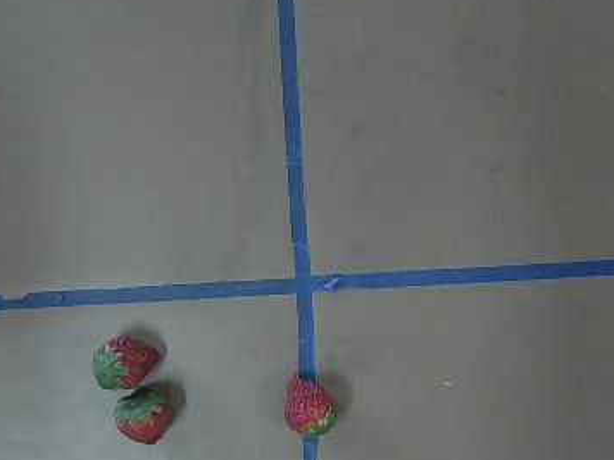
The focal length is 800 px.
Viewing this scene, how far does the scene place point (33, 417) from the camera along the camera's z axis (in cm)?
51.3

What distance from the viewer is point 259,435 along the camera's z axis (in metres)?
0.509

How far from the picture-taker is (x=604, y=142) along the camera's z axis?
0.498 metres

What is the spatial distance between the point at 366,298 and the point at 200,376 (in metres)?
0.116

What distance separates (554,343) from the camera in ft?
1.645

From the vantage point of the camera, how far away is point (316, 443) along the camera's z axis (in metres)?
0.508

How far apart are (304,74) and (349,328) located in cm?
16.2

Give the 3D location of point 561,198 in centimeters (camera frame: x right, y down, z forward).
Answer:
(16.0, -2.0, 50.0)

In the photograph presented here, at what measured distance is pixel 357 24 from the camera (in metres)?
0.501

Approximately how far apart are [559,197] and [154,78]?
0.264 m

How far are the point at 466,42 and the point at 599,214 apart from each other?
0.449ft

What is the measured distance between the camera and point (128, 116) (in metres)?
0.507

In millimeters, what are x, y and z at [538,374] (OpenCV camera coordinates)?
(148, 92, 502)

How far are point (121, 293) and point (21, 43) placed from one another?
0.167 m

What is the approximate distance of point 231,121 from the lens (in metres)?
0.505

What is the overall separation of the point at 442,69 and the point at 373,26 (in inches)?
1.99

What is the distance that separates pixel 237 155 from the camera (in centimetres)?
50.6

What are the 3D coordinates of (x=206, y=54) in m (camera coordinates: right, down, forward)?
(-0.062, -0.109, 0.505)
